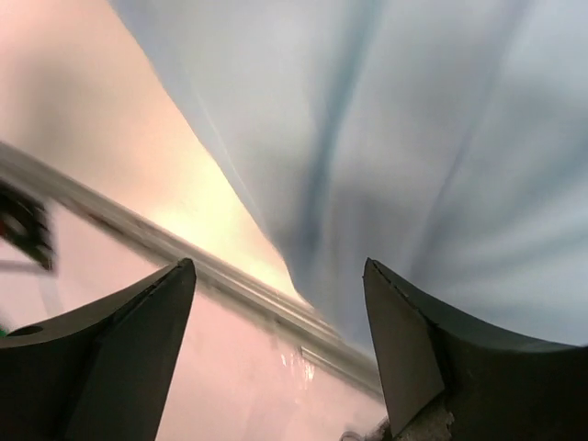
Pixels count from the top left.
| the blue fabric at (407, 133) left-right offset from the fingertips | 0.067 m to the right. |
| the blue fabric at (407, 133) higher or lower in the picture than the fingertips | Higher. |
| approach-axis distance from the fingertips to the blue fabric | 0.080 m. |
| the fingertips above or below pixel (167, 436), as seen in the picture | Above. |
